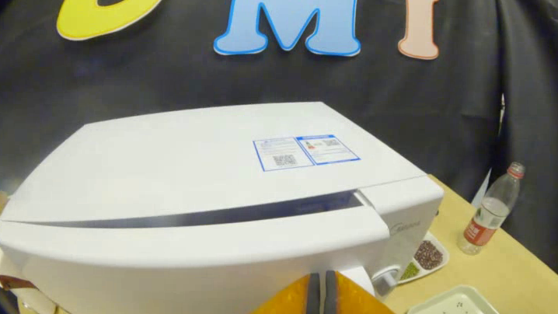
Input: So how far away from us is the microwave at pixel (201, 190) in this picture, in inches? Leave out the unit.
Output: 6.7
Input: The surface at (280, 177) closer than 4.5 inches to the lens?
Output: No
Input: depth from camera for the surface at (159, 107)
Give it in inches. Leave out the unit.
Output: 19.0
